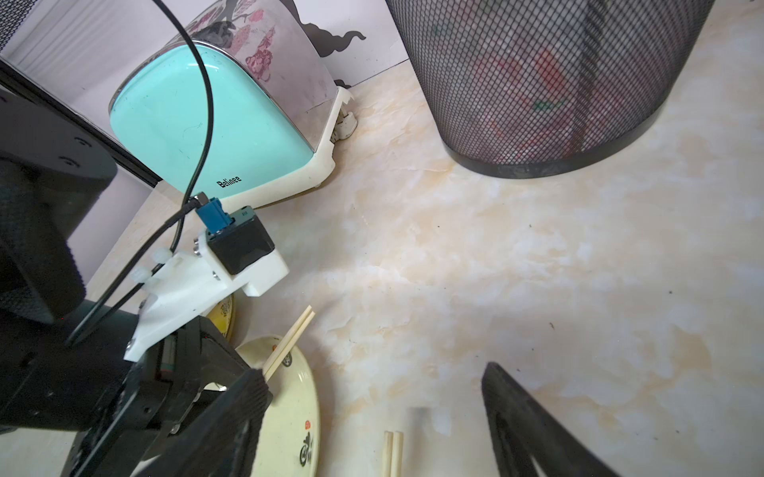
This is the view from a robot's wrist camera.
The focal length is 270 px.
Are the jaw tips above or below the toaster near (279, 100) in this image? below
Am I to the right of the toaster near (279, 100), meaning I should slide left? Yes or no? yes
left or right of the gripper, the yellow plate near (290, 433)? left
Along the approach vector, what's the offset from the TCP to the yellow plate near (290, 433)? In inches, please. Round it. 2in
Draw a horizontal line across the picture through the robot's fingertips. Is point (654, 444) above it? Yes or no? no
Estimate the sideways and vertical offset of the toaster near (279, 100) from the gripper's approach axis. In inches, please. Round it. left by 4in and up by 3in
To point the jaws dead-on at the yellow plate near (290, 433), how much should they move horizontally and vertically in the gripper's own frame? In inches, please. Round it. left by 3in and down by 5in
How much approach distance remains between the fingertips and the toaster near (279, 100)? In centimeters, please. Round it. 26cm
